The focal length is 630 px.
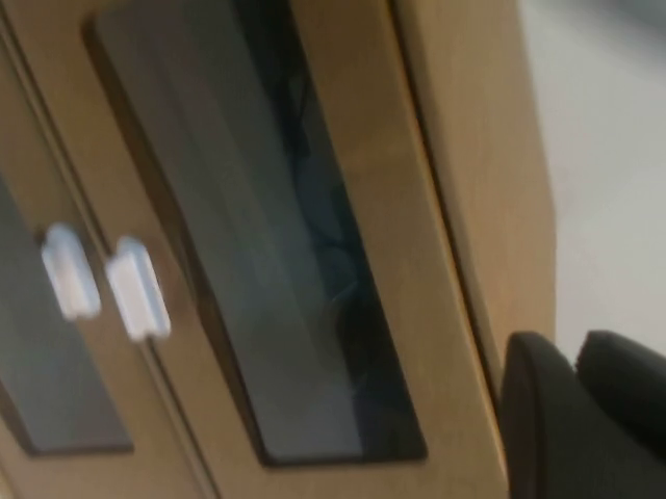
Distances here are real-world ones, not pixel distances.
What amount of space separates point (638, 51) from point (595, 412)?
439 millimetres

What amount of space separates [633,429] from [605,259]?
0.447 meters

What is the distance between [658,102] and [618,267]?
13.2 centimetres

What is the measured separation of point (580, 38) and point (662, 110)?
7.9 cm

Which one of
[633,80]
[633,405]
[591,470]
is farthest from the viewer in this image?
[633,80]

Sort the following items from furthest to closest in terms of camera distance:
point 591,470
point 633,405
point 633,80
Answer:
point 633,80 > point 633,405 > point 591,470

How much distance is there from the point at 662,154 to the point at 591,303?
0.133 metres

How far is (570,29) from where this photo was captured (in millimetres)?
456

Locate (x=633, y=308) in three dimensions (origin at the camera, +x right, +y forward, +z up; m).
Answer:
(0.252, 0.518, -0.042)

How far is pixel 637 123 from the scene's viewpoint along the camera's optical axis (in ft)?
1.527

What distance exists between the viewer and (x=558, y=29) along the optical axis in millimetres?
458

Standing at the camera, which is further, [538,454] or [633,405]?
[633,405]

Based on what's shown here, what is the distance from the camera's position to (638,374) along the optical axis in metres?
0.101

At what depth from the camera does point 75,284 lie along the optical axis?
0.254 meters

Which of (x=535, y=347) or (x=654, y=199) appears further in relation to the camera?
(x=654, y=199)

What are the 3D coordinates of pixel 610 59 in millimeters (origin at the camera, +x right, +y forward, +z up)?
(205, 456, 142)

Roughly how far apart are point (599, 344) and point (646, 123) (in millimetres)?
413

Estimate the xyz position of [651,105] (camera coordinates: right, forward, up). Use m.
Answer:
(0.236, 0.458, 0.109)

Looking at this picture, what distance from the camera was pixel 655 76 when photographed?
1.477 ft

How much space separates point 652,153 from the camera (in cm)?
46.9

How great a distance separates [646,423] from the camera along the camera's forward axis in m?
0.099

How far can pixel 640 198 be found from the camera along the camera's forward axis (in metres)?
0.484

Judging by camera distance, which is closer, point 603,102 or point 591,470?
point 591,470
